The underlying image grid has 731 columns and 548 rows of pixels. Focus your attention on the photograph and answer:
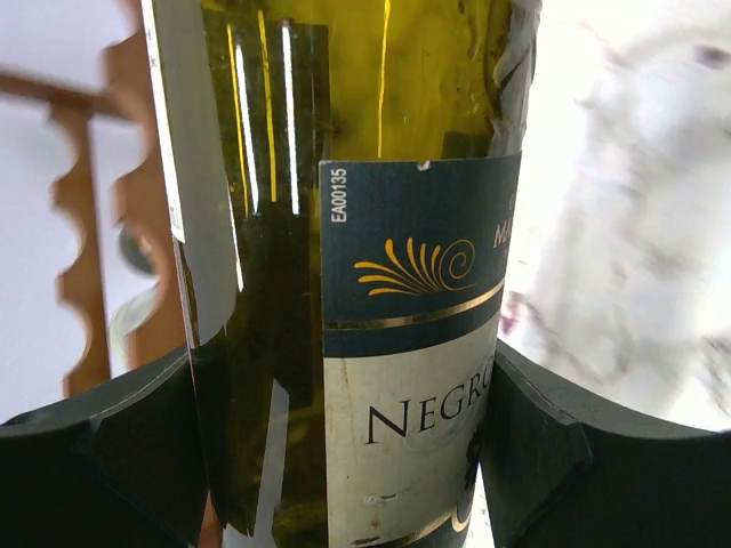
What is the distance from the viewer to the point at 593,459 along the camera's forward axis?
63 millimetres

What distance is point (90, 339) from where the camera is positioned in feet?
1.372

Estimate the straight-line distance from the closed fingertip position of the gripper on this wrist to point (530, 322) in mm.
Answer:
133

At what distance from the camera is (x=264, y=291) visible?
7.4 cm

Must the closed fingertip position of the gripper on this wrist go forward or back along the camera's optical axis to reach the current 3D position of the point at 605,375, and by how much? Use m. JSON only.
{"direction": "forward", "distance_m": 0.067}

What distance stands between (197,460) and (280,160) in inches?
3.32

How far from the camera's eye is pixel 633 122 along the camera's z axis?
20.6 centimetres

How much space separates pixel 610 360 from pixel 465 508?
142mm

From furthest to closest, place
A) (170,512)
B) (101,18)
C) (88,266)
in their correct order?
(101,18)
(88,266)
(170,512)

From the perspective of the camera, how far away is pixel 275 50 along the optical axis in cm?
6.1

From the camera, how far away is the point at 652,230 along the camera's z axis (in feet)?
0.659

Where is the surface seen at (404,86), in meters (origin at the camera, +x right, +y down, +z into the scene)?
(0.005, -0.028, 0.065)

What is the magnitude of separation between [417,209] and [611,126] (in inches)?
7.50

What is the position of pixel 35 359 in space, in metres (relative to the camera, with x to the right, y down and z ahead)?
(-0.404, 0.096, 0.536)

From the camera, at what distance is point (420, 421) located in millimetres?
84

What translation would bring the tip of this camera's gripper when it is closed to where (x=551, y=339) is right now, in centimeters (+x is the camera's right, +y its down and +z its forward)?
(10.3, 1.3, 8.6)

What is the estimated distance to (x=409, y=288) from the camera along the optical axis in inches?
2.89

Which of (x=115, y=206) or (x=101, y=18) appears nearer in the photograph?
(x=115, y=206)

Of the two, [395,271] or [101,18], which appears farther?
[101,18]

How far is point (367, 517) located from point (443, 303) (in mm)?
47

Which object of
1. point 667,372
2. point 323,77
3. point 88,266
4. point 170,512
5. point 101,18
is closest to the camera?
point 323,77

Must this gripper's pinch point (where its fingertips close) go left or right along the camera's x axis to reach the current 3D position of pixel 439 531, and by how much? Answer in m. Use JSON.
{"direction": "right", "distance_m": 0.022}

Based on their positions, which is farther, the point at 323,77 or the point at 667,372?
the point at 667,372

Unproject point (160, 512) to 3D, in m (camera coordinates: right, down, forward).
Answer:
(-0.044, 0.049, 0.093)

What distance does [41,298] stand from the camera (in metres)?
0.531

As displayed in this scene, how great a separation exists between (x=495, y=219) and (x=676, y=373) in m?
0.170

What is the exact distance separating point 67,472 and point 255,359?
3.1 centimetres
